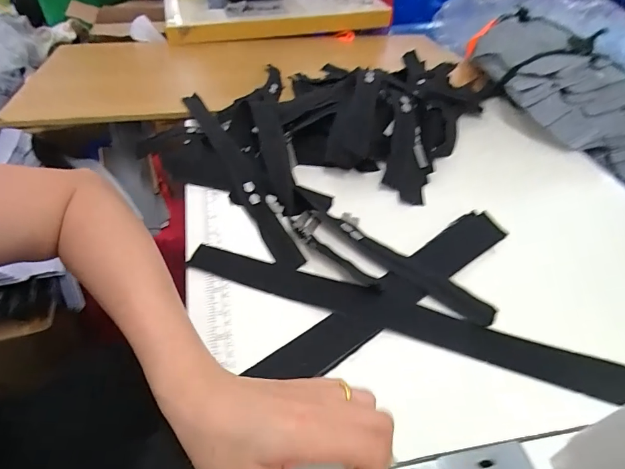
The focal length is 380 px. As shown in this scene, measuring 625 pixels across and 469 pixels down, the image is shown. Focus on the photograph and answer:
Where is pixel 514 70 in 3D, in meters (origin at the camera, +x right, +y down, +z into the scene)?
(0.302, -0.249, 0.611)

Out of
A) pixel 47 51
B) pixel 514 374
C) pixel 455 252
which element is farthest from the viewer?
pixel 47 51

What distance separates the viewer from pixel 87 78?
0.724 metres

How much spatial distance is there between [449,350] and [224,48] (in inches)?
31.45

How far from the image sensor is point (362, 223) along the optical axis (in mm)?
429

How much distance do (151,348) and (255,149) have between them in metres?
0.303

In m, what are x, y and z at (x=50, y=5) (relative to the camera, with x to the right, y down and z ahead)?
(-0.786, -0.687, 1.066)

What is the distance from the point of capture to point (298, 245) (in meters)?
0.399

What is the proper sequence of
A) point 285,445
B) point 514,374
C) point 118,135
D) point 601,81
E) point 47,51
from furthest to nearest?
point 47,51
point 118,135
point 601,81
point 514,374
point 285,445

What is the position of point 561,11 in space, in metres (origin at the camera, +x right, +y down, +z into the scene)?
(0.473, -0.429, 0.785)

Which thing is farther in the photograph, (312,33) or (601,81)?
(312,33)

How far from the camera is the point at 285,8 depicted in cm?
90.4

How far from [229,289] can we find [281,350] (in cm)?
8.2

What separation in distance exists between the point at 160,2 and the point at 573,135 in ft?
3.381

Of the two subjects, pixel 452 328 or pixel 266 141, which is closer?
pixel 452 328

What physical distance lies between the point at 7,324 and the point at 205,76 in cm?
55.0

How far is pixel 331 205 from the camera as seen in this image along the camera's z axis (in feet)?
1.457

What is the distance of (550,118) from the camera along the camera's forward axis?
21.16 inches

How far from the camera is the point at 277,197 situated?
0.445 metres

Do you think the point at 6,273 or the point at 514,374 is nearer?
the point at 514,374

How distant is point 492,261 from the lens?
0.414 m

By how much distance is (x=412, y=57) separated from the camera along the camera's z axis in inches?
31.67

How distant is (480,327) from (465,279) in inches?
2.01
